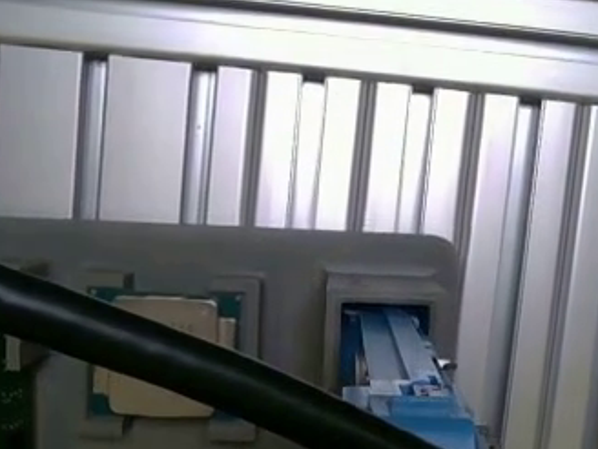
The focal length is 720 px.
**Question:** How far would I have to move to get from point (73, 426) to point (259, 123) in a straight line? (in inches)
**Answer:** ~5.0 inches

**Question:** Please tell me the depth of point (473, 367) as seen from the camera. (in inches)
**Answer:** ~10.4 inches

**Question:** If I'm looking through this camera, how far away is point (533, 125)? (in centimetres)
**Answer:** ~26.4 centimetres

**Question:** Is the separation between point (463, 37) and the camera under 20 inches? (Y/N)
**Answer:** Y

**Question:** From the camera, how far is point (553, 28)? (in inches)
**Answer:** ~10.2 inches

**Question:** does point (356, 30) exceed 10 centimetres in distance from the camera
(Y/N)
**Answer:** Y

